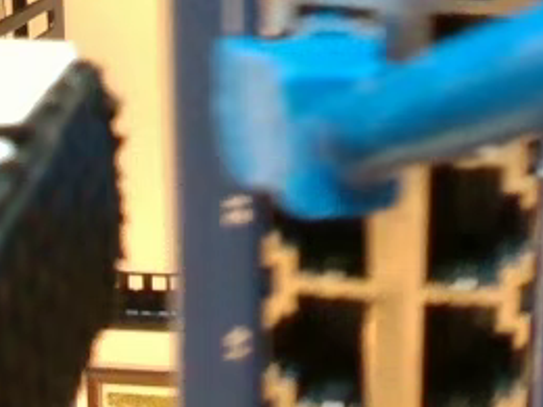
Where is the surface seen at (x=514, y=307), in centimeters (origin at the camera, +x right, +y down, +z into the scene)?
(2.3, 1.0, 12.1)

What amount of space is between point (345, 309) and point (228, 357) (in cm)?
1.2

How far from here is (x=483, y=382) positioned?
0.13 metres

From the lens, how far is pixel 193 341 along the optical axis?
129 mm

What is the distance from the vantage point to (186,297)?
127 millimetres

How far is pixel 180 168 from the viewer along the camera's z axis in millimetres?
123

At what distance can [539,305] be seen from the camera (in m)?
0.12

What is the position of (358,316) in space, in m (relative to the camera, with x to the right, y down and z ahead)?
(0.009, 0.011, 0.128)

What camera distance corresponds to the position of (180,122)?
4.76 inches

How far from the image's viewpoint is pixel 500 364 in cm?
12.6

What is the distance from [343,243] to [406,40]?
0.072 ft

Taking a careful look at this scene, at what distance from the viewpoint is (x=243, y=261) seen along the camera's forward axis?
4.91 inches

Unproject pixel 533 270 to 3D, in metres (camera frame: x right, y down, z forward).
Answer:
(0.025, 0.006, 0.119)

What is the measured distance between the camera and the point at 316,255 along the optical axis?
0.12 metres
